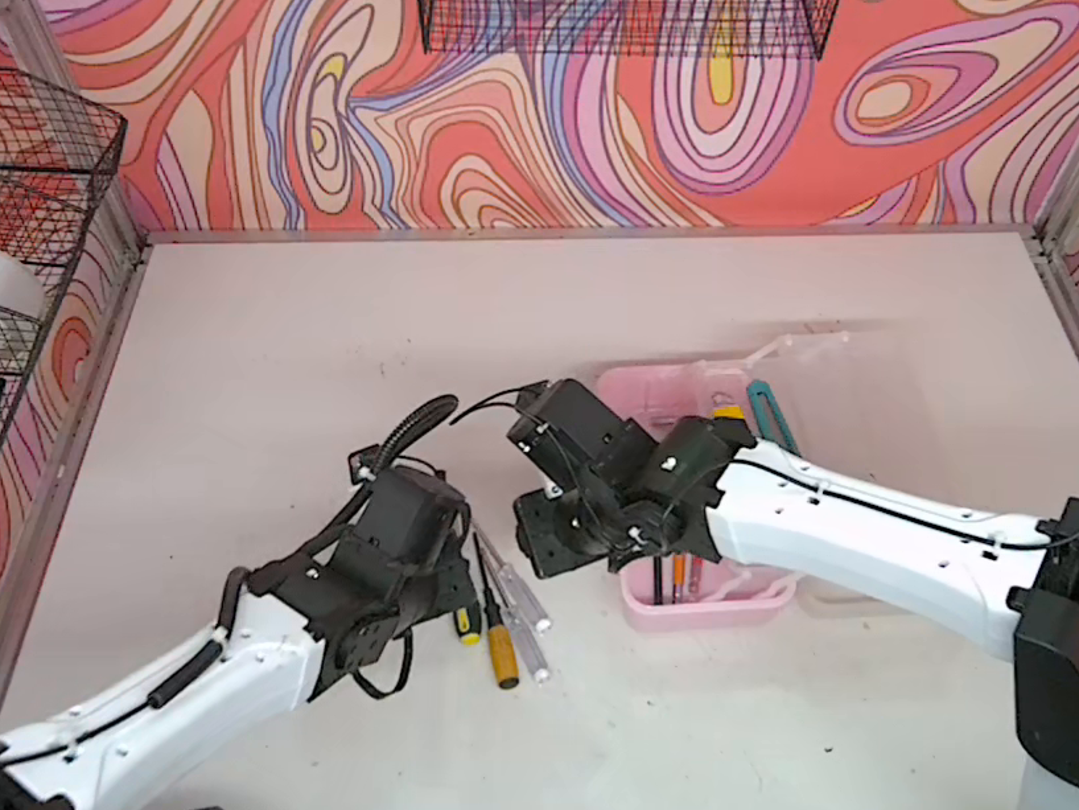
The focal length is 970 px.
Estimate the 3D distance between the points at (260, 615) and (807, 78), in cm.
86.1
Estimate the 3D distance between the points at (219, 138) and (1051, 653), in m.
1.04
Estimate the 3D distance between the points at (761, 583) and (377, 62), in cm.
69.2
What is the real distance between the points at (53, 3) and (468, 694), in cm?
82.2
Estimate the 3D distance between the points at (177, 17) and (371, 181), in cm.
29.0
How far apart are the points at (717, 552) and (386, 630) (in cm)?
22.5
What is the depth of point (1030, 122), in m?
1.17
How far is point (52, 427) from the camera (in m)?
1.09
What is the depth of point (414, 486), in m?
0.67
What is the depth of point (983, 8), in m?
1.06
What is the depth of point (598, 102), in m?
1.14
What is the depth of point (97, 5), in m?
1.03
